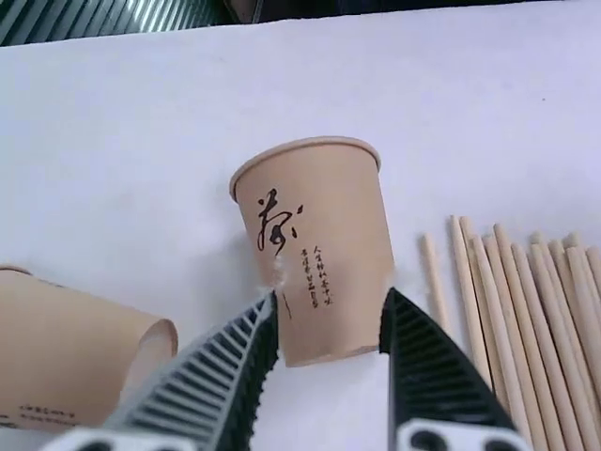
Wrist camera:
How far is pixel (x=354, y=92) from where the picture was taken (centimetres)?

29.0 centimeters

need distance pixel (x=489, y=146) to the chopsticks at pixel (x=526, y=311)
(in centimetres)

10.0 centimeters

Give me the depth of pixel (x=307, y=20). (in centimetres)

33.7 centimeters

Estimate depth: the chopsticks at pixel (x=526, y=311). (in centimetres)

20.1 centimeters

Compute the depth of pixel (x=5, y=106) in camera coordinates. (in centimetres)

34.9 centimeters

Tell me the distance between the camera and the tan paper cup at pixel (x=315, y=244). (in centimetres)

17.4 centimeters

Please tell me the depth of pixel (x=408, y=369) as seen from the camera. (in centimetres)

9.5 centimeters

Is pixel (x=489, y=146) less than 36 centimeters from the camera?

yes

